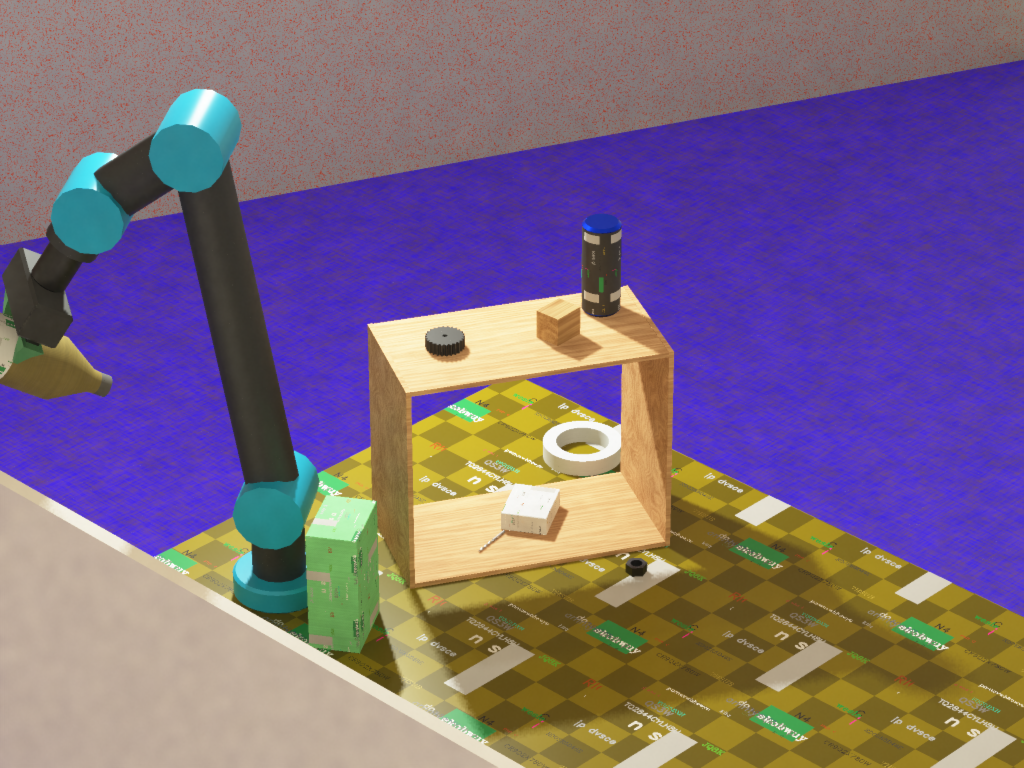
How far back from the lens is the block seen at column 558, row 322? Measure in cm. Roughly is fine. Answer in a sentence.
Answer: The depth is 488 cm.
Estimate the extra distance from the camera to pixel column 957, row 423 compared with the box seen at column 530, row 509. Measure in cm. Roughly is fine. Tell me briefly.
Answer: Just about 177 cm.
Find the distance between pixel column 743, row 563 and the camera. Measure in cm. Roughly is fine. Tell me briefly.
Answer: Estimated at 499 cm.
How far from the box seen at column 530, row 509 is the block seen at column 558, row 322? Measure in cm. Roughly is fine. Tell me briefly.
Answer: Roughly 31 cm.
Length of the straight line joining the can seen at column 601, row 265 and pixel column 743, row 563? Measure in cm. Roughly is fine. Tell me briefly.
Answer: approx 45 cm
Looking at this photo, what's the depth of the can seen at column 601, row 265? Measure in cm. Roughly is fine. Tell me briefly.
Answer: Close to 492 cm.
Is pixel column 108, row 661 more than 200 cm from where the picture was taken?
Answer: yes
